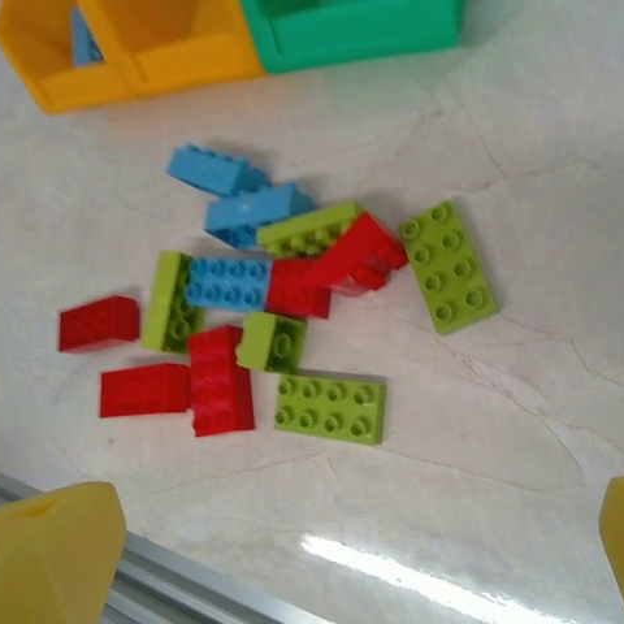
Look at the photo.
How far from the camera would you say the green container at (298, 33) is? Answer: roughly 28.5 centimeters
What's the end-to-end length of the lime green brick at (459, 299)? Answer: roughly 6.3 centimeters
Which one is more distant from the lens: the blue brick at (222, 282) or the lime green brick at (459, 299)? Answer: the blue brick
